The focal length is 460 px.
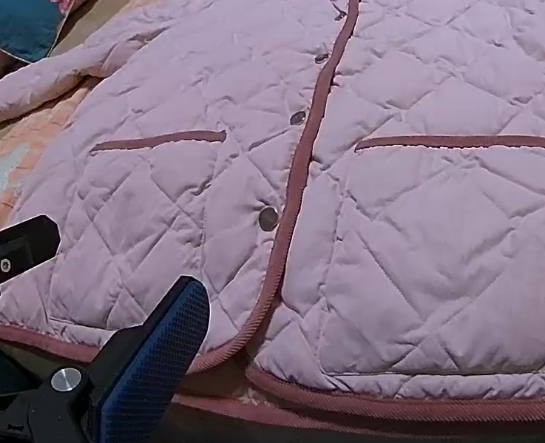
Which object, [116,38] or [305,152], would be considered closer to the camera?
[305,152]

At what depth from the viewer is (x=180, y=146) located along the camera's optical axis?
352 mm

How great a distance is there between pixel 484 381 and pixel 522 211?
0.313ft

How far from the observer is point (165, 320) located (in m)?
0.10

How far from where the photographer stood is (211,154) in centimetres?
33.4

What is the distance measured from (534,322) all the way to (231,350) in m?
0.16

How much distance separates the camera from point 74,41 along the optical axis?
803 millimetres

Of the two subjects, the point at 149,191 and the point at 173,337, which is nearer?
the point at 173,337

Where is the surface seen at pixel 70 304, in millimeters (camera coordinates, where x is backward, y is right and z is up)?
(-313, -154, -64)

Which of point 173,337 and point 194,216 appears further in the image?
point 194,216

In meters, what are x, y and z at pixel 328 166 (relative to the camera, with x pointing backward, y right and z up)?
(-0.297, 0.037, 0.036)

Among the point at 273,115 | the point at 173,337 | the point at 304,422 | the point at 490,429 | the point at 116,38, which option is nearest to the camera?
the point at 173,337

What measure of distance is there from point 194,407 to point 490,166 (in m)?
0.23

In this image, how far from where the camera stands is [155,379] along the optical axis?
0.09 m

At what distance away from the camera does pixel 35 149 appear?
0.52 metres

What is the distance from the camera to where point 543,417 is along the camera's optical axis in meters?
0.17

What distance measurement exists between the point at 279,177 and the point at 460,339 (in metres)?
0.16

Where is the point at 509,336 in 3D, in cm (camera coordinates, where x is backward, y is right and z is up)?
(-18.5, 10.5, -5.7)

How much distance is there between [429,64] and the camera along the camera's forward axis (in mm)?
352

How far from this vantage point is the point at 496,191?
23.2cm

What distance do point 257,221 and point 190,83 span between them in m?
0.21

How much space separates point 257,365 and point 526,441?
0.502 feet

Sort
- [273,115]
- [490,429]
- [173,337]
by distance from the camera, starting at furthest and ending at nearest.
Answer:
[273,115] → [490,429] → [173,337]
